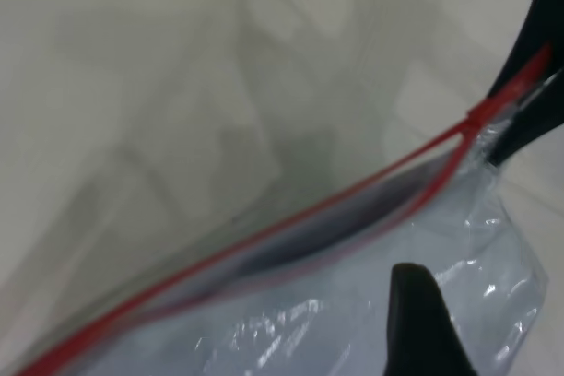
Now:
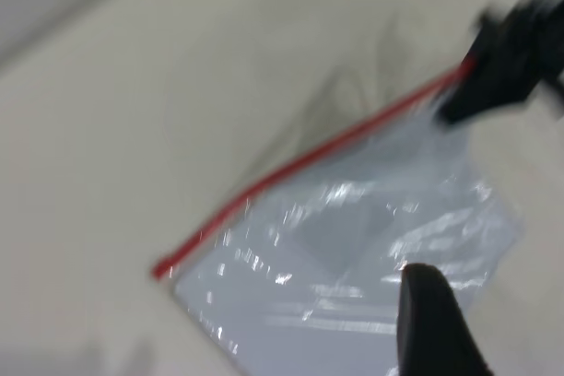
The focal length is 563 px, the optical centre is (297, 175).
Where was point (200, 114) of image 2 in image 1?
out of view
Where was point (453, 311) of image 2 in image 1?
on the gripper
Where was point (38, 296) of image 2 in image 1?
out of view
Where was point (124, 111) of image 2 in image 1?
out of view
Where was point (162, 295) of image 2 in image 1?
out of view
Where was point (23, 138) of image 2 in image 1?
out of view
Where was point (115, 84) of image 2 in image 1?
out of view
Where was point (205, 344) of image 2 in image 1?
out of view
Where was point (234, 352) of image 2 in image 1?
out of view
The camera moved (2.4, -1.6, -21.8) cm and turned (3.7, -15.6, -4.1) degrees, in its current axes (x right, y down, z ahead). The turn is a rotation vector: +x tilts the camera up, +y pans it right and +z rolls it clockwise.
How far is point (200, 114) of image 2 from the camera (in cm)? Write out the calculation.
Match in image 1: out of view, so can't triangulate
Depth by eye ≈ 51.2 cm
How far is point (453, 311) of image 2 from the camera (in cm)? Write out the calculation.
Match in image 1: it moves with the camera, so can't triangulate
Depth by eye ≈ 10.2 cm
